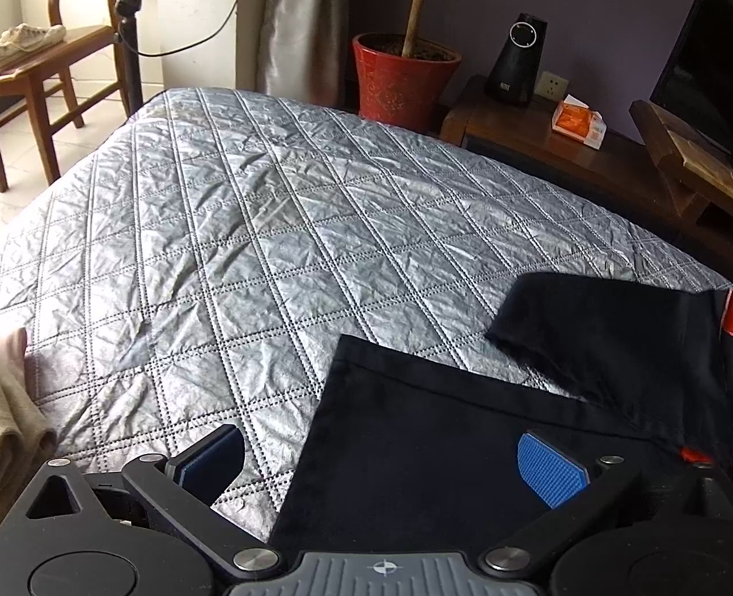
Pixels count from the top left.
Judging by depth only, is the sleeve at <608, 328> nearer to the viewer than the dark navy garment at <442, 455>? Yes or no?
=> No.
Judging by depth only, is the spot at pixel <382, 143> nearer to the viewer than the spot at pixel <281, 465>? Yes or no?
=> No.
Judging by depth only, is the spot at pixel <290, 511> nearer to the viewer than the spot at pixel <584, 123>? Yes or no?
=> Yes.
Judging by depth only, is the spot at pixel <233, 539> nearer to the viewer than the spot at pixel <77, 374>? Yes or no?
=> Yes.
